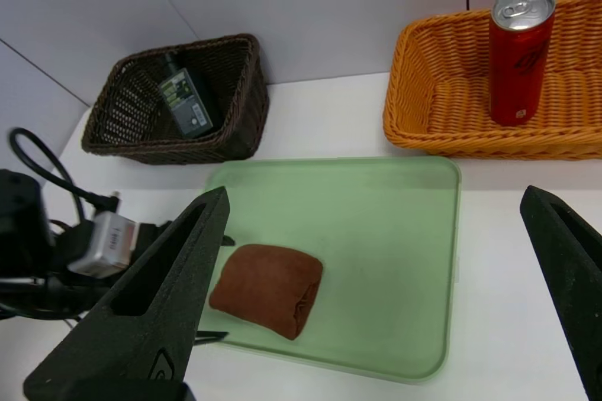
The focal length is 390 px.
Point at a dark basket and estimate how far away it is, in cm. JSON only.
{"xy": [249, 100], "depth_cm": 56.1}
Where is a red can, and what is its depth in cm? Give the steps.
Position in the image: (518, 71)
Endpoints: (490, 61), (545, 63)
Size in the image = √((545 − 490)² + (63 − 61)²) = 55 px
True size ≈ 5.3 cm
Depth = focal length × true size / size in the image = 390 × 5.3 / 55 = 37.6 cm
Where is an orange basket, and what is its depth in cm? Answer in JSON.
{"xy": [396, 112], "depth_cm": 45.3}
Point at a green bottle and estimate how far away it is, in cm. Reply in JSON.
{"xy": [186, 100], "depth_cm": 59.7}
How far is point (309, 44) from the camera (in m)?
0.574
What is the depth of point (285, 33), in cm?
56.4
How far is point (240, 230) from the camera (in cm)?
55.3
